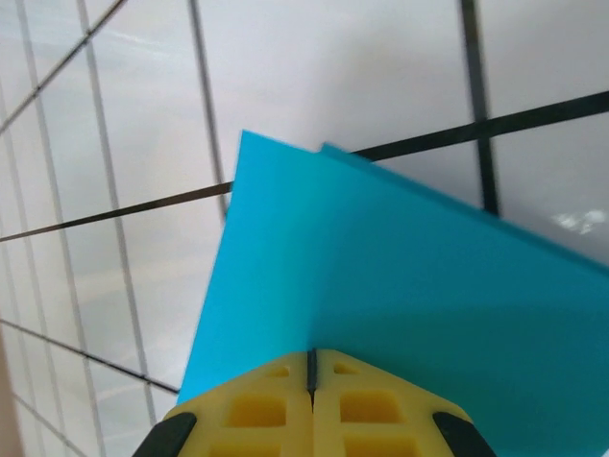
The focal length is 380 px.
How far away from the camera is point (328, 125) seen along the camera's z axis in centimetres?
11.6

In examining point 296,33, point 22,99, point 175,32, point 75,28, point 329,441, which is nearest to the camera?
point 329,441

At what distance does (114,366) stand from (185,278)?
126mm

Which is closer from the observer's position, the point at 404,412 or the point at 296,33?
the point at 404,412

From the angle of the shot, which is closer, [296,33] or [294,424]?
[294,424]

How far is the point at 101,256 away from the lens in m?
0.243

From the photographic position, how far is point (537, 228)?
0.273 ft

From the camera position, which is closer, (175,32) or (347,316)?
(347,316)

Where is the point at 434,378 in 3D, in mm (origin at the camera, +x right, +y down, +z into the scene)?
(27, 31, 77)

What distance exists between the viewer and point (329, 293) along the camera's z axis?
0.282 feet

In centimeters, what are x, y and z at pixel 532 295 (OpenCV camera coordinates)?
(4.2, 1.2, 6.9)

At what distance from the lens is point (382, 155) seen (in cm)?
10.5

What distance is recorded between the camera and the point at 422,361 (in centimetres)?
7.7

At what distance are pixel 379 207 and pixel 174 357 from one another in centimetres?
16.3

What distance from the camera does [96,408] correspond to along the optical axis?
0.291 metres

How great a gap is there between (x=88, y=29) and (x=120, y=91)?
0.050m

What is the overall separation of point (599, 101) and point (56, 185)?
0.318 m

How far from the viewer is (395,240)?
0.076 meters

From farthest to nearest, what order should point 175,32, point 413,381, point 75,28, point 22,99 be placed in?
point 22,99 > point 75,28 > point 175,32 > point 413,381

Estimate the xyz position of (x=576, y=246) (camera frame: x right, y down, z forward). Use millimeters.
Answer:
(57, 4, 79)

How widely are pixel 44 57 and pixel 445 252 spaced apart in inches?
11.99

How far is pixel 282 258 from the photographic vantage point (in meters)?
0.093

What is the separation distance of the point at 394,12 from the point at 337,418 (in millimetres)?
96
